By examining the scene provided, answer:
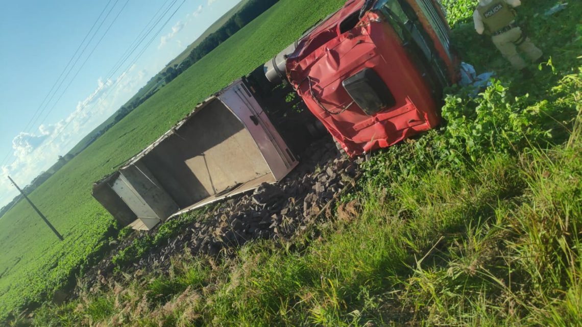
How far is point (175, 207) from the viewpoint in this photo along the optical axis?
9812mm

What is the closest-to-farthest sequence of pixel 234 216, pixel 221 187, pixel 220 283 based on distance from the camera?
pixel 220 283
pixel 234 216
pixel 221 187

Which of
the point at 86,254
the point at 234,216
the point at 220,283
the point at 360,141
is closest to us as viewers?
the point at 220,283

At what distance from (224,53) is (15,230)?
3424cm

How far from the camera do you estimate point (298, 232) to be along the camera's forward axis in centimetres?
481

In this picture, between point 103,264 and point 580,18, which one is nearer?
point 580,18

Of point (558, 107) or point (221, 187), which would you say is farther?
point (221, 187)

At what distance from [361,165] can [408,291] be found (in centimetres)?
258

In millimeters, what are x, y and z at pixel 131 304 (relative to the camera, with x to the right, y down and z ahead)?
(-2328, 2056, 4875)

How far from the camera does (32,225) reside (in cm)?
3672

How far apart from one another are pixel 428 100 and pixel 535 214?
228cm

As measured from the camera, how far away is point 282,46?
21.9 metres

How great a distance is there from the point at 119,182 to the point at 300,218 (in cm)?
699

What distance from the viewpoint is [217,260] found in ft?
17.9

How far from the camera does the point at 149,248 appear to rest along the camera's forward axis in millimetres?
8453

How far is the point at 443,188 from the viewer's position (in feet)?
11.4

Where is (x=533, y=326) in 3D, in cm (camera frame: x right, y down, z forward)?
(146, 98, 201)

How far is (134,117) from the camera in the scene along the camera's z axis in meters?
56.9

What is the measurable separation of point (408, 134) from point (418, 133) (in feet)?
0.42

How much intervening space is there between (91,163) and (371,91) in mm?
51850

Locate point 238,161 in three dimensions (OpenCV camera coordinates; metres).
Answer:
(-1.23, -0.05, 7.75)

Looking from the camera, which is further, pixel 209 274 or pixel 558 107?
pixel 209 274

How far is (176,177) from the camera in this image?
31.0 feet
